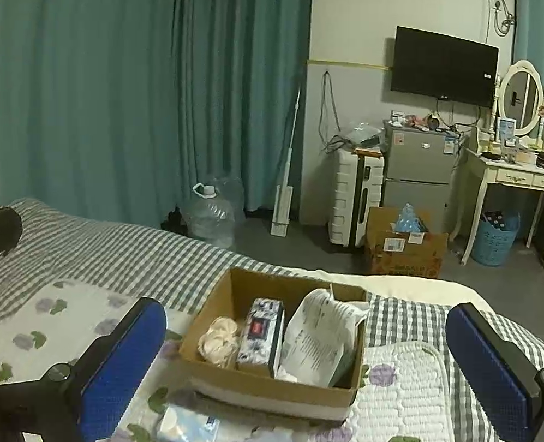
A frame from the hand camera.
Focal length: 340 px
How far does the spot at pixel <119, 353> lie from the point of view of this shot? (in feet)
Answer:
The spot at pixel <119, 353> sits about 0.3 ft away.
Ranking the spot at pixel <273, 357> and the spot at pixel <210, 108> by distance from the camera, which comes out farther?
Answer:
I think the spot at pixel <210, 108>.
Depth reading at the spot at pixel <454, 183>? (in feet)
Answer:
Estimated at 6.6 ft.
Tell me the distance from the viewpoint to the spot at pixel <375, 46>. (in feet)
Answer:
It's about 6.2 ft away.
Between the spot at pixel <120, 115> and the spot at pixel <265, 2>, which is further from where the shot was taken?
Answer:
The spot at pixel <265, 2> is more distant.
